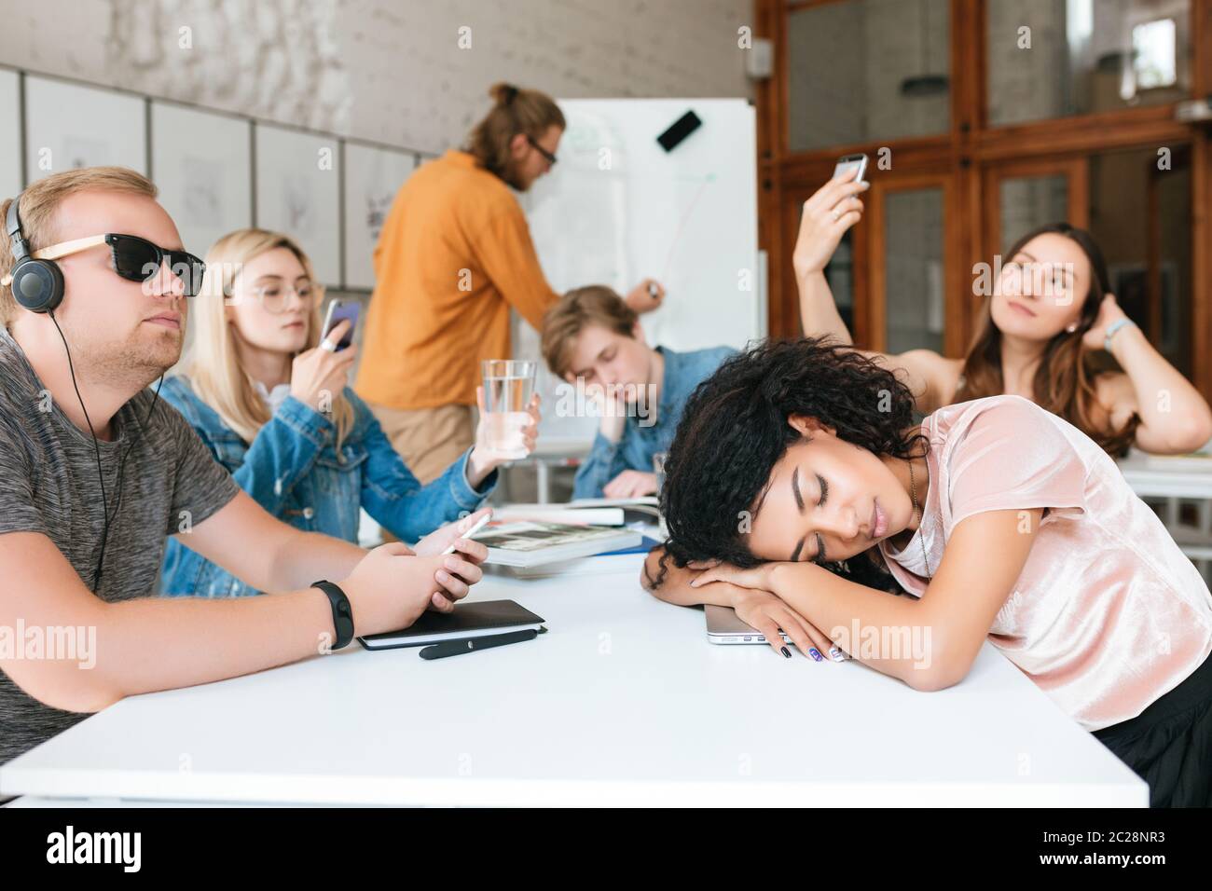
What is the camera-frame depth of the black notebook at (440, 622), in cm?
110.2
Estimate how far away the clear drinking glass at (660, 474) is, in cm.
167.3
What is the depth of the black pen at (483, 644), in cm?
104.7
